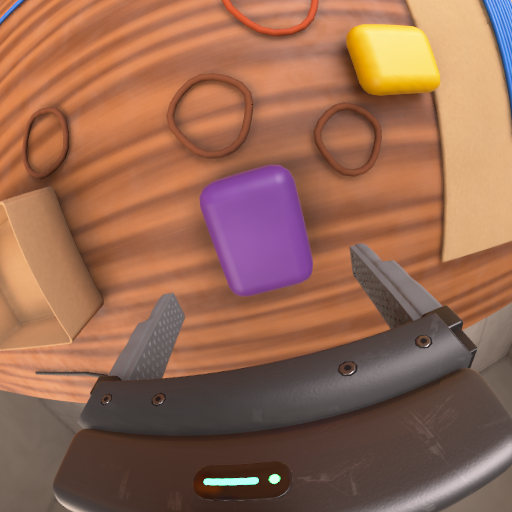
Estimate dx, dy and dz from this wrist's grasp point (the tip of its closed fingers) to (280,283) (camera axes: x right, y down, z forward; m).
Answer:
(0.020, 0.009, 0.090)

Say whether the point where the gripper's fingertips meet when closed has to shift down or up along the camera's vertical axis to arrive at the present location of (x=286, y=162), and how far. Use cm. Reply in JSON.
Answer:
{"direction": "up", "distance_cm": 11.2}

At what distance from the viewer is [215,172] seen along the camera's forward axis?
9.77 inches

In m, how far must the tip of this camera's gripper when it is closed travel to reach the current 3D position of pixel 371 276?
0.07

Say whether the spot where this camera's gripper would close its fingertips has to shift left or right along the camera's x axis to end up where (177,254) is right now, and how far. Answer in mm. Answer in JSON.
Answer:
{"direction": "left", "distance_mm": 94}

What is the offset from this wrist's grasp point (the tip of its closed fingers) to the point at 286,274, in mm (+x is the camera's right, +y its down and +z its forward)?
(25, 0, 85)

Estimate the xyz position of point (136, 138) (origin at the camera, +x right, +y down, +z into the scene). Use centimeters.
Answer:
(-12.8, -12.6, 23.1)

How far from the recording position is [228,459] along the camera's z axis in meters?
0.04

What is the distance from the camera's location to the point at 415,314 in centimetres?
7.6

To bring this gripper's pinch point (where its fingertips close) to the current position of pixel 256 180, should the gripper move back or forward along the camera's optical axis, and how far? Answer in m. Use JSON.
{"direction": "forward", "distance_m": 0.054}

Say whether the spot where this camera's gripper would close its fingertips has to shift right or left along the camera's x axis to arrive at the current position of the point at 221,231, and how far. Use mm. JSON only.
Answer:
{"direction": "left", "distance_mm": 34}

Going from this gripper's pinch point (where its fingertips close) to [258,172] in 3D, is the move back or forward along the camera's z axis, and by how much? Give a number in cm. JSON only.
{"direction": "forward", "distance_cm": 5.7}

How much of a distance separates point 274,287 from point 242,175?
110 millimetres

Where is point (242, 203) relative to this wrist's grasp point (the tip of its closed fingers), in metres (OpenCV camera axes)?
(-0.015, -0.062, 0.059)

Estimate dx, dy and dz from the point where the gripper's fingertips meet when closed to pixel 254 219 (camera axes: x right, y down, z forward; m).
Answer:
(-0.005, -0.049, 0.065)

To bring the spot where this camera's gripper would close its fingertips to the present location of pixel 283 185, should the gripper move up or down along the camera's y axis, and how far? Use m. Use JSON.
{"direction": "up", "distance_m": 0.076}

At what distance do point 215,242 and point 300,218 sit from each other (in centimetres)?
8.0

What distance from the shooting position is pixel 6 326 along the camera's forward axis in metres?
0.29

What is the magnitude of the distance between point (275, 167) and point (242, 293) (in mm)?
123

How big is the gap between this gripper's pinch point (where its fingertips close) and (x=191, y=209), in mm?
149
